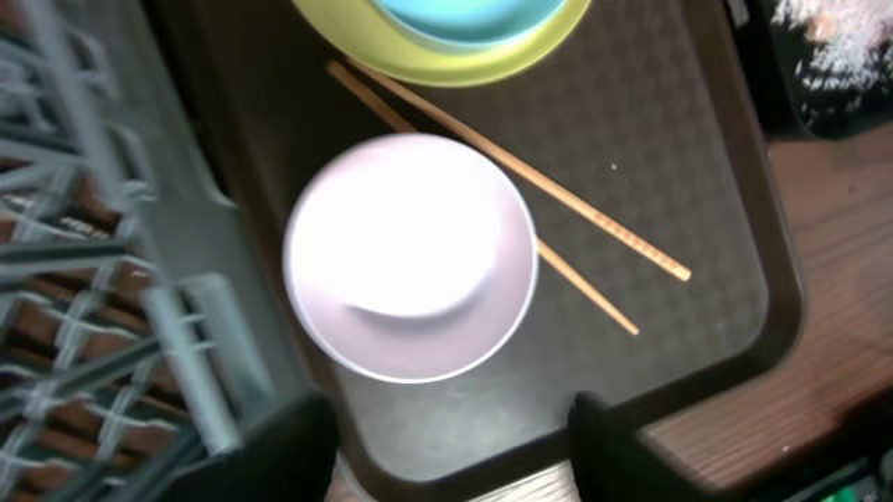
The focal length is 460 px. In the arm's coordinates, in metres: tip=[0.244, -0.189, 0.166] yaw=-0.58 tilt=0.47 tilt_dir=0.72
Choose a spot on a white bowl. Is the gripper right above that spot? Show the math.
White bowl: pixel (410, 262)
Going straight down, the gripper lands at: (408, 306)
Offset right in the picture ≈ 0.000 m
Offset up in the picture ≈ 0.025 m
Picture right, in the arm's axes = (cos(yaw), sin(yaw)) = (cos(-0.58), sin(-0.58)) = (0.836, -0.548)
Picture up, in the arm's axes = (-sin(yaw), cos(yaw)) = (0.548, 0.836)
Move = offset right × picture right + offset up × picture up = 0.000 × (0.836, -0.548) + 0.025 × (0.548, 0.836) = (0.014, 0.021) m
Goal = tip + move = (0.244, -0.189) + (0.014, 0.021) = (0.258, -0.168) m
Distance to move = √(0.014² + 0.021²) = 0.025 m
Lined up (within 0.02 m)? 0.025 ≥ 0.02, so no
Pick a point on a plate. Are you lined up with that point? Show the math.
Plate: pixel (349, 21)
Going straight down, the gripper lands at: (408, 306)
Offset right in the picture ≈ -0.036 m
Offset up in the picture ≈ 0.158 m
Picture right, in the arm's axes = (cos(yaw), sin(yaw)) = (cos(-0.58), sin(-0.58)) = (0.836, -0.548)
Picture up, in the arm's axes = (-sin(yaw), cos(yaw)) = (0.548, 0.836)
Move = offset right × picture right + offset up × picture up = -0.036 × (0.836, -0.548) + 0.158 × (0.548, 0.836) = (0.056, 0.152) m
Goal = tip + move = (0.244, -0.189) + (0.056, 0.152) = (0.300, -0.037) m
Distance to move = √(0.056² + 0.152²) = 0.162 m
Lined up (within 0.02 m)? 0.162 ≥ 0.02, so no
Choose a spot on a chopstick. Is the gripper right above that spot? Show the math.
Chopstick: pixel (451, 123)
Going straight down, the gripper lands at: (408, 306)
Offset right in the picture ≈ 0.023 m
Offset up in the picture ≈ 0.106 m
Picture right, in the arm's axes = (cos(yaw), sin(yaw)) = (cos(-0.58), sin(-0.58)) = (0.836, -0.548)
Picture up, in the arm's axes = (-sin(yaw), cos(yaw)) = (0.548, 0.836)
Move = offset right × picture right + offset up × picture up = 0.023 × (0.836, -0.548) + 0.106 × (0.548, 0.836) = (0.077, 0.076) m
Goal = tip + move = (0.244, -0.189) + (0.077, 0.076) = (0.321, -0.113) m
Distance to move = √(0.077² + 0.076²) = 0.108 m
Lined up (within 0.02 m)? 0.108 ≥ 0.02, so no
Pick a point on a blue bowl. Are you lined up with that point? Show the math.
Blue bowl: pixel (454, 25)
Going straight down, the gripper lands at: (408, 306)
Offset right in the picture ≈ 0.023 m
Offset up in the picture ≈ 0.161 m
Picture right, in the arm's axes = (cos(yaw), sin(yaw)) = (cos(-0.58), sin(-0.58)) = (0.836, -0.548)
Picture up, in the arm's axes = (-sin(yaw), cos(yaw)) = (0.548, 0.836)
Move = offset right × picture right + offset up × picture up = 0.023 × (0.836, -0.548) + 0.161 × (0.548, 0.836) = (0.107, 0.122) m
Goal = tip + move = (0.244, -0.189) + (0.107, 0.122) = (0.351, -0.067) m
Distance to move = √(0.107² + 0.122²) = 0.162 m
Lined up (within 0.02 m)? 0.162 ≥ 0.02, so no
